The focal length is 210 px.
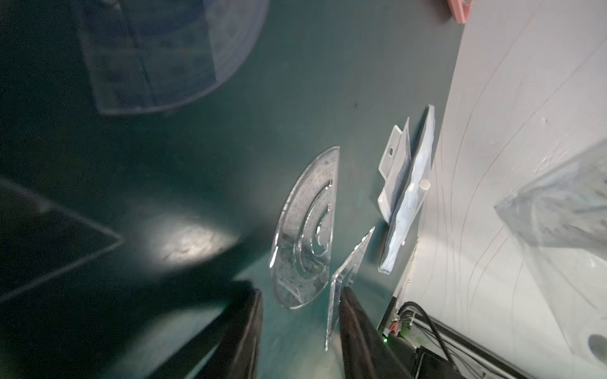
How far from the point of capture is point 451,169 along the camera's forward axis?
19.80 inches

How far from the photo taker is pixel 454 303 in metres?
0.633

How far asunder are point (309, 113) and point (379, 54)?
0.254 ft

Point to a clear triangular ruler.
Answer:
(348, 272)

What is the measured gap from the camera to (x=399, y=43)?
157 millimetres

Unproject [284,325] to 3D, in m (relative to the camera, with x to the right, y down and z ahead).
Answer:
(-0.009, 0.077, 0.122)

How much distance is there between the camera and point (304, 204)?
109mm

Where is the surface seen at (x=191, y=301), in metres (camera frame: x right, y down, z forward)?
(-0.036, 0.037, 0.070)

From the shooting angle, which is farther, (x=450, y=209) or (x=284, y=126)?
(x=450, y=209)

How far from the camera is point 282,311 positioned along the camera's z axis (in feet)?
0.384

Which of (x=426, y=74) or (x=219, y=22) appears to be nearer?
(x=219, y=22)

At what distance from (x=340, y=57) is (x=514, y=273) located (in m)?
0.682

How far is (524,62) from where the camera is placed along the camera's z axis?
372 millimetres

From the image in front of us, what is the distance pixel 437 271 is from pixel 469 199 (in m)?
0.243

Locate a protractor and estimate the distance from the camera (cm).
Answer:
(305,236), 11.7 cm

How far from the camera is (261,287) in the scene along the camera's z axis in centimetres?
9.8

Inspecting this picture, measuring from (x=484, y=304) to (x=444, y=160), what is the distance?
39.8 centimetres

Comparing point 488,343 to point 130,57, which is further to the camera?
point 488,343

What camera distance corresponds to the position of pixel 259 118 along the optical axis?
7.4cm
